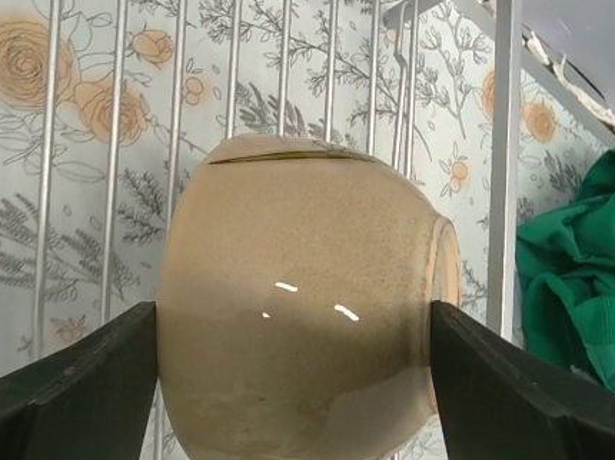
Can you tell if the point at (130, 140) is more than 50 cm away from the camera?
No
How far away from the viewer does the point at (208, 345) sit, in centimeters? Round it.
14
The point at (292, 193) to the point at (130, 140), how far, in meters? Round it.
0.14
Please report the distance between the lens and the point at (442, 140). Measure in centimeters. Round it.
35
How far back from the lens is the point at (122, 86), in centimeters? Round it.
26
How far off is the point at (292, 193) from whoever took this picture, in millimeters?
150
